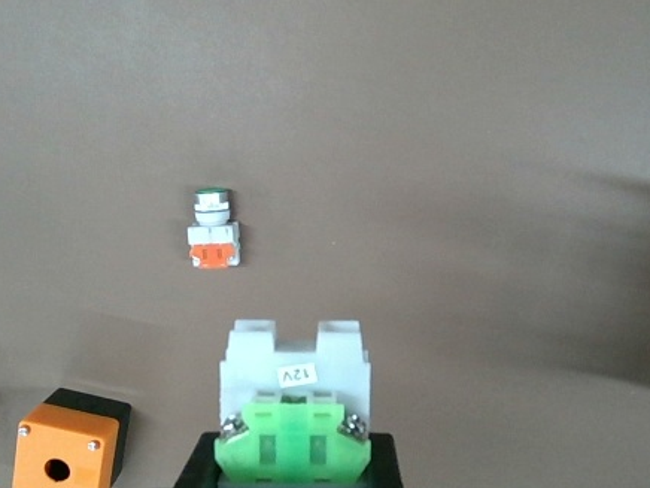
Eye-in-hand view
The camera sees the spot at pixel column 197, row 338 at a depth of 509 mm.
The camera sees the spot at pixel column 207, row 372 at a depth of 515 mm.
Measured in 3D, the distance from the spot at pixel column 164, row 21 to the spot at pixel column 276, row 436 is 409 mm.
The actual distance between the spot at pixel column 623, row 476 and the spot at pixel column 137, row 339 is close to 463 mm.
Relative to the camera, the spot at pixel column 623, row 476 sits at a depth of 522 mm.
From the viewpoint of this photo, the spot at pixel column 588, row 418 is 512 mm away.
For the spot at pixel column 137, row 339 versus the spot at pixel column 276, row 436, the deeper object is the spot at pixel column 137, row 339.
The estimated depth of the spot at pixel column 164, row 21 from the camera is 460 mm.
